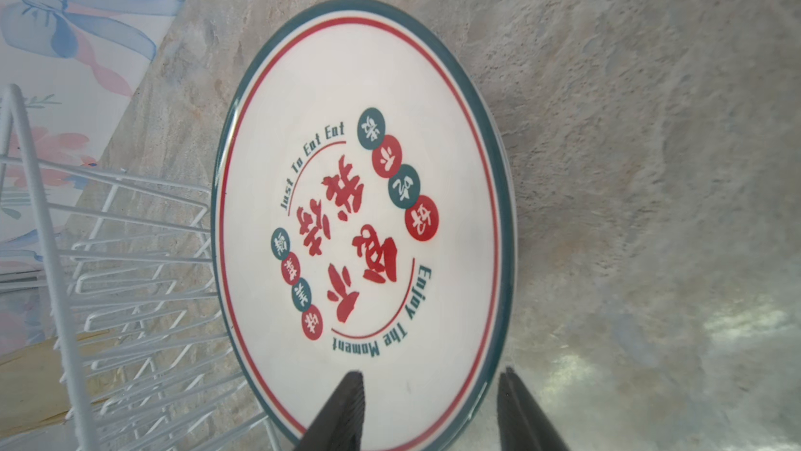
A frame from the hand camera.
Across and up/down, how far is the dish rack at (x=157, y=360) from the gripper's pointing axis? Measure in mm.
Left by 298 millimeters and down by 217 millimeters
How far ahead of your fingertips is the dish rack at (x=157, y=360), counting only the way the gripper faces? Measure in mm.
188 millimeters
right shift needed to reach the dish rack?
No
